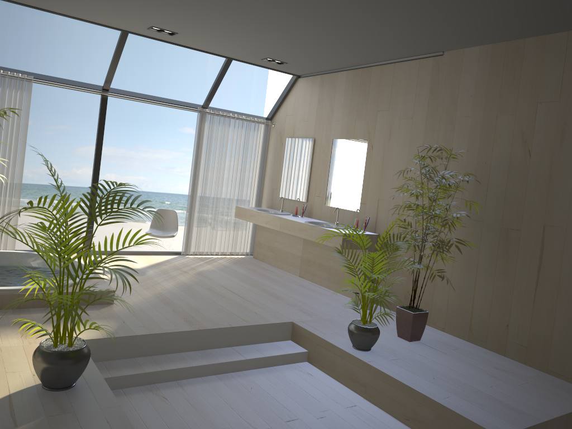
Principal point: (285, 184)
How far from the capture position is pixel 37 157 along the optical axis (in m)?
15.2

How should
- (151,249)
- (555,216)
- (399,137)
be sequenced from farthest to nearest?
(151,249) > (399,137) > (555,216)

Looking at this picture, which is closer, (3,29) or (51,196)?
(3,29)

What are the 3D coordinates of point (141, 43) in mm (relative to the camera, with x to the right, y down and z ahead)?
(-4770, -4657, 16333)

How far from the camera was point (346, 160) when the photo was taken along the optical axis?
6.15m

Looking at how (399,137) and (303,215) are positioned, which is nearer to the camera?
(399,137)

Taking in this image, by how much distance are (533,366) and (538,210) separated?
4.18 feet

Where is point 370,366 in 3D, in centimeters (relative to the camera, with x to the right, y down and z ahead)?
(63, 135, 366)

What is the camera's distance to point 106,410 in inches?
101

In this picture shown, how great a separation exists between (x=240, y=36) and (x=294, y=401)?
12.2ft

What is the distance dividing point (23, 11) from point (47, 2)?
11.5m

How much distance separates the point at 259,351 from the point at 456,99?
3016mm

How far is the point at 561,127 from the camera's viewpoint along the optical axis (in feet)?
13.1

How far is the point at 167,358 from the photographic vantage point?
3755 millimetres

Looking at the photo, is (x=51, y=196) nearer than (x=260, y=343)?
No

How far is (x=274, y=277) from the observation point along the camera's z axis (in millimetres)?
6311

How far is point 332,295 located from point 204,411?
2703 mm

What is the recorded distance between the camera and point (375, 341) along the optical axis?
3.91m

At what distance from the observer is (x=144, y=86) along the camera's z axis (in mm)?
16453

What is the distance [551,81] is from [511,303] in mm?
1898

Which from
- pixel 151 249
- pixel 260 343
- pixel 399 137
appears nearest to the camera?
pixel 260 343

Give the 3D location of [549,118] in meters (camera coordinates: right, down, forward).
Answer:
(2.18, -0.55, 4.09)

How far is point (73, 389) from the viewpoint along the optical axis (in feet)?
9.02
